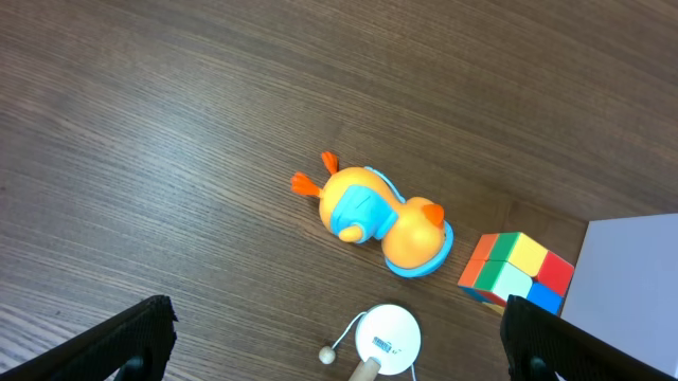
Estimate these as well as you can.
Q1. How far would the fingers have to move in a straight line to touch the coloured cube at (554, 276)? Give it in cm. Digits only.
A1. 21.3

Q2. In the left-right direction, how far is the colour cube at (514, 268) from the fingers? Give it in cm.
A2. 12.2 to the right

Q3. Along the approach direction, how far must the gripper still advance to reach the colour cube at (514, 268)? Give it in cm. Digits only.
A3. 11.9

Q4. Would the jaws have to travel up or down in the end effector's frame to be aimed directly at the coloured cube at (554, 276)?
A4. down

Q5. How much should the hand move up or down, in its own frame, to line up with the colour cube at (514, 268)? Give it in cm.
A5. 8.1 down

